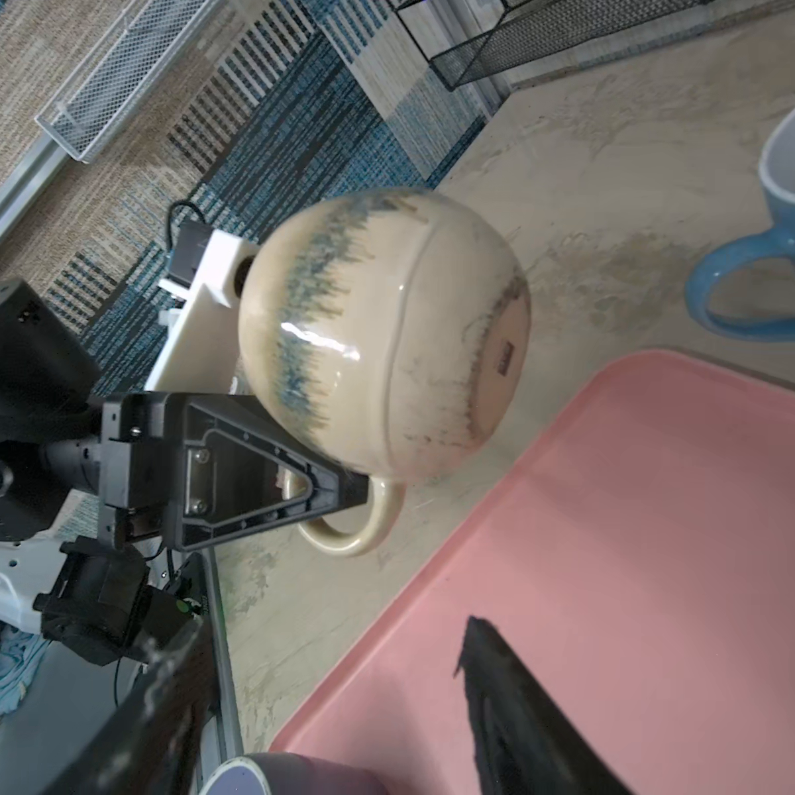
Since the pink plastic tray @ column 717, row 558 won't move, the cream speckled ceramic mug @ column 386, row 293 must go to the right in the image to meet it.
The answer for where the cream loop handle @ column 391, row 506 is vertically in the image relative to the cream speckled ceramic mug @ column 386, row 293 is down.
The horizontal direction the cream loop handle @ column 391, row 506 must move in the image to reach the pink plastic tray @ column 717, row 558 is right.
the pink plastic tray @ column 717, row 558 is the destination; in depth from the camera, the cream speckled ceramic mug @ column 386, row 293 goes farther
